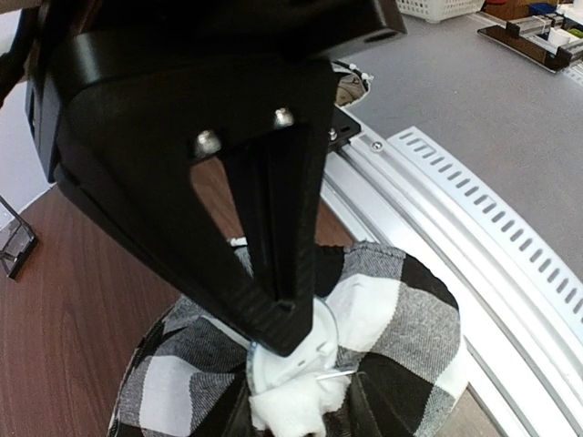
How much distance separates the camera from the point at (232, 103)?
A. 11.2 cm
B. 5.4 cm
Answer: B
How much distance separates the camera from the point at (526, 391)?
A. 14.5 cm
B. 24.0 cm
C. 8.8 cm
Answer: A
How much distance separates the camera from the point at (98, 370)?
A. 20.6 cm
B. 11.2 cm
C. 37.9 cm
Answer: A
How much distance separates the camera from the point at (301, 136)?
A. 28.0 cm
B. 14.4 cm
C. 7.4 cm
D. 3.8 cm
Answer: C
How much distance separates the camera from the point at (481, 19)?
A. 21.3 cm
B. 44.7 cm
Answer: B
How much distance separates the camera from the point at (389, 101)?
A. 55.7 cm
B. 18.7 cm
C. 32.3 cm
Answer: C
